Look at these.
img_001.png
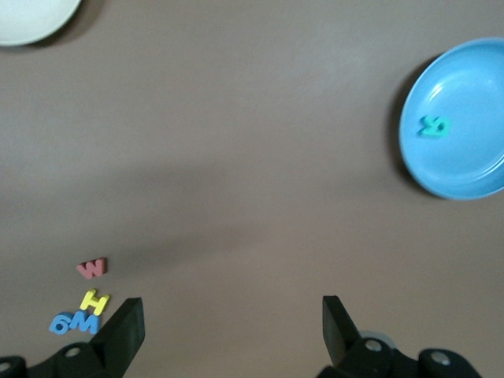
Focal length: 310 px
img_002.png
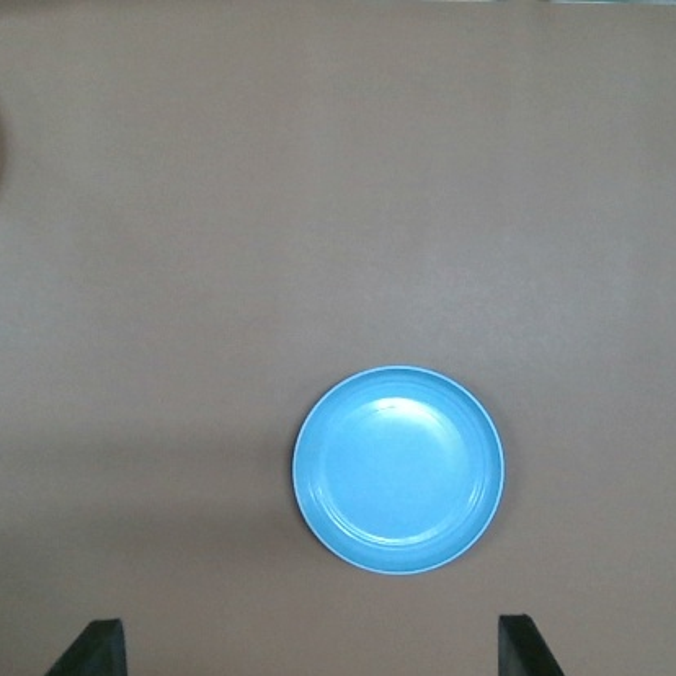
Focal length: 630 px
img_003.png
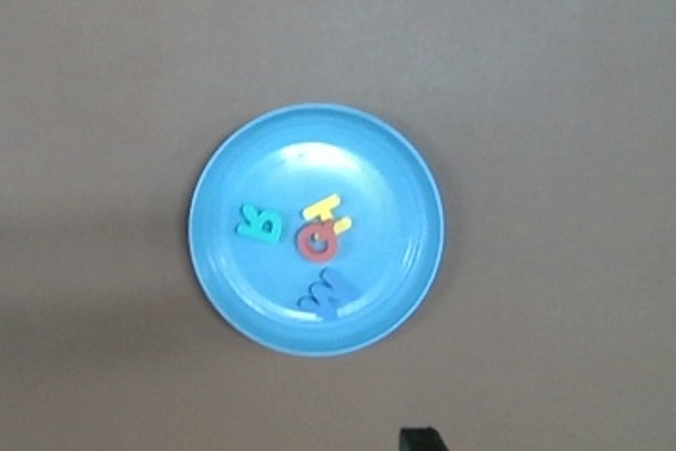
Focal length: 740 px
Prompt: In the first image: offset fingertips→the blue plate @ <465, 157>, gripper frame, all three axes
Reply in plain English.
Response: 11.8 in to the right, 2.9 in up and 9.9 in forward, gripper frame.

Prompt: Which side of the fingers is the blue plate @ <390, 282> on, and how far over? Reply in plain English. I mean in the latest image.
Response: 5.5 in to the right or so.

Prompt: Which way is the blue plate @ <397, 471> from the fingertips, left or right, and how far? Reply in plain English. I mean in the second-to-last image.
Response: 2.2 in to the right or so.

